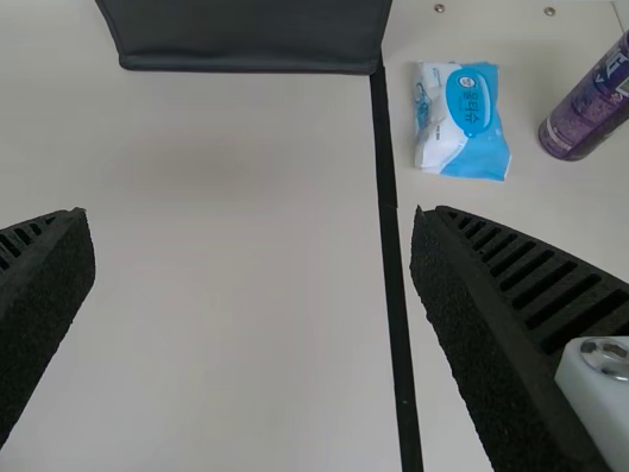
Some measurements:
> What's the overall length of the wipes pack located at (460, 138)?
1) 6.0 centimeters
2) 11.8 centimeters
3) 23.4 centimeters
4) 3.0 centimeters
2
